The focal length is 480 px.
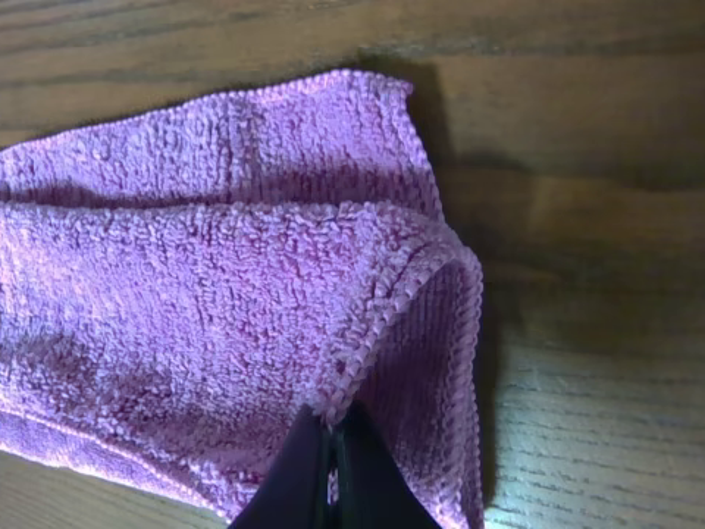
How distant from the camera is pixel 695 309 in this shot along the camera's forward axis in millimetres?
100

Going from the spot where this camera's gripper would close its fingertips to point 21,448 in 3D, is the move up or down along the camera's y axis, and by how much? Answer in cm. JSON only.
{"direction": "down", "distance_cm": 3.7}

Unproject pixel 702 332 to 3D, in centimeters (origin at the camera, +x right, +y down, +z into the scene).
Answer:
(7.1, 1.4, 10.0)

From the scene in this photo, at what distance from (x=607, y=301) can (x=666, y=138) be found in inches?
1.37

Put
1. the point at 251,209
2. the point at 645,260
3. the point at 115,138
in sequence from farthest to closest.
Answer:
the point at 115,138
the point at 251,209
the point at 645,260

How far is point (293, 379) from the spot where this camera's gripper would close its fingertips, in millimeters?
32

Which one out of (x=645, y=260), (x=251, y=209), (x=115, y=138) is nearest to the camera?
(x=645, y=260)

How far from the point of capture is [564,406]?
4.40 inches

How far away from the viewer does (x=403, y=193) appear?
0.373 ft

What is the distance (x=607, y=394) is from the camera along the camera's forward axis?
10.8cm

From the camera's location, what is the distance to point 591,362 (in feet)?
0.355

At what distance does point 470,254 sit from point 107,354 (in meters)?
0.118

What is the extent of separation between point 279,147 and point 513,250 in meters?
0.064

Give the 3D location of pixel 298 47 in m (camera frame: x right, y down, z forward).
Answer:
(-0.014, -0.057, 0.125)

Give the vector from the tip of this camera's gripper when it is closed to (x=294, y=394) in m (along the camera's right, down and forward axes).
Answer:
(-0.010, 0.000, 0.031)

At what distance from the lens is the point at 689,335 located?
0.330 feet

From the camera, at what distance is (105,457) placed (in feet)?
0.512

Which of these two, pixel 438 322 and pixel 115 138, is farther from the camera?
pixel 115 138

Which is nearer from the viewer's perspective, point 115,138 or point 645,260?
point 645,260

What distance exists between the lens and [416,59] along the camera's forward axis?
0.374 ft

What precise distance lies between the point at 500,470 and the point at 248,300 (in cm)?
7.7

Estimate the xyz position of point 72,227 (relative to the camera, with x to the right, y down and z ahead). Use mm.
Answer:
(-90, -12, 148)

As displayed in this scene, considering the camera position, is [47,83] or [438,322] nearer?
[438,322]

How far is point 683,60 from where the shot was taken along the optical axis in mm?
95

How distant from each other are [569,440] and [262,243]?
8.7 cm

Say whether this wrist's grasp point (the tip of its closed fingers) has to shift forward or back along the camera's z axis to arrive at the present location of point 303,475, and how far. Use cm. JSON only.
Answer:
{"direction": "back", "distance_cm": 3.0}
